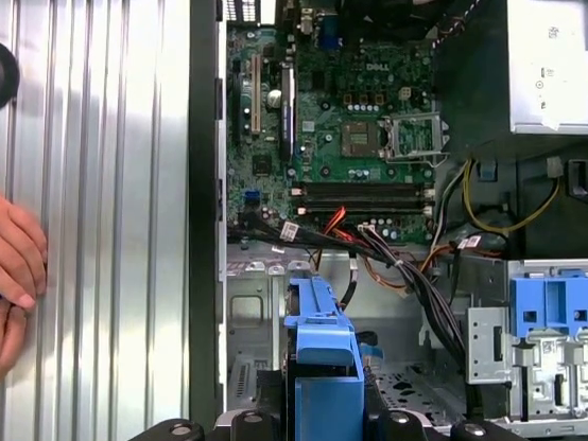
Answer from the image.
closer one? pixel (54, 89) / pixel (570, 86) Pixel (570, 86)
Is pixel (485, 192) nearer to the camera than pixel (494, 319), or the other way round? Pixel (494, 319)
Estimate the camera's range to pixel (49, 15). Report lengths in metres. 0.470 metres
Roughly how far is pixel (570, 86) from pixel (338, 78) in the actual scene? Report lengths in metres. 0.226 metres
